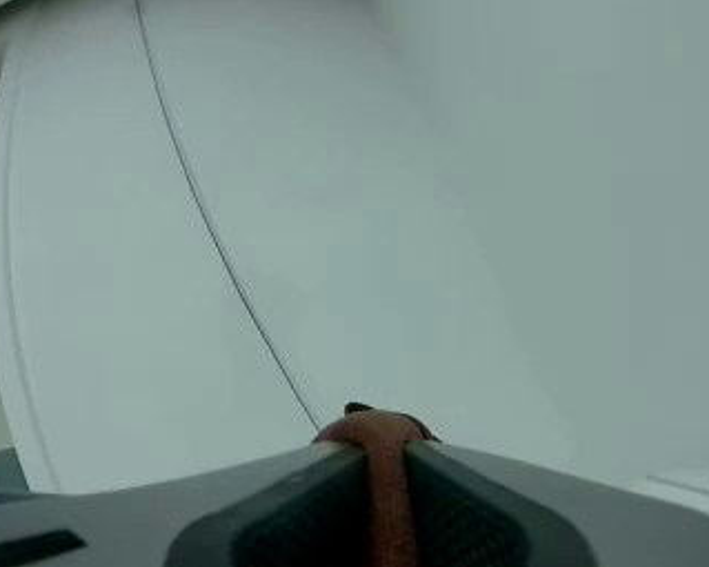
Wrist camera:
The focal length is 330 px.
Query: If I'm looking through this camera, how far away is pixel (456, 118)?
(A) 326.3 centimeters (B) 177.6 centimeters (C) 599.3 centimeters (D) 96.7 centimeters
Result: (D) 96.7 centimeters
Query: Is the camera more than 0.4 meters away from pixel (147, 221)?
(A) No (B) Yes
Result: (B) Yes
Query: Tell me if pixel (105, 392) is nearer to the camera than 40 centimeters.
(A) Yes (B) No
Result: (B) No
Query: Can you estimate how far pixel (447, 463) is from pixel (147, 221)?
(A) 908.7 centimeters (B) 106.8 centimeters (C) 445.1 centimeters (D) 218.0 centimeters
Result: (B) 106.8 centimeters
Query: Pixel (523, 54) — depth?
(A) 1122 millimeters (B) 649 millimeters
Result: (B) 649 millimeters
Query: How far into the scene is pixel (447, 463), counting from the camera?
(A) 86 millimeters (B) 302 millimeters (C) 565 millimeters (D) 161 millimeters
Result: (A) 86 millimeters
